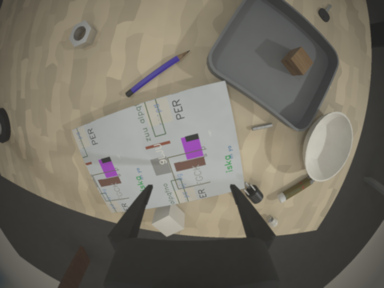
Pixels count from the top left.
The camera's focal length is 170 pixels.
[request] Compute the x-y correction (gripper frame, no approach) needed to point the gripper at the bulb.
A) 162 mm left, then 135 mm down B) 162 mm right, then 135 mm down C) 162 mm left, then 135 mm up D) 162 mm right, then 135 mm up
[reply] B) 162 mm right, then 135 mm down
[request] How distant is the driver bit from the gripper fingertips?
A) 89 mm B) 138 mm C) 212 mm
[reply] B) 138 mm
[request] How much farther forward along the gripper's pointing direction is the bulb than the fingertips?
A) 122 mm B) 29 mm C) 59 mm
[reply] C) 59 mm
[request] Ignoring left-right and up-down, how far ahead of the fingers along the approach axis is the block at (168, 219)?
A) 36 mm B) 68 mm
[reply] A) 36 mm
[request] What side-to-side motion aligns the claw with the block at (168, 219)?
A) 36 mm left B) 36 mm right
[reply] A) 36 mm left
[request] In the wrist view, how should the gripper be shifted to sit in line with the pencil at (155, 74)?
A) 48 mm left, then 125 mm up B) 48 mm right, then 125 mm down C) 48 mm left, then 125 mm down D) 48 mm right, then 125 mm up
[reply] A) 48 mm left, then 125 mm up
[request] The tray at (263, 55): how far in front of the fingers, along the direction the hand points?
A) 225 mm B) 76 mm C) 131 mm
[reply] B) 76 mm
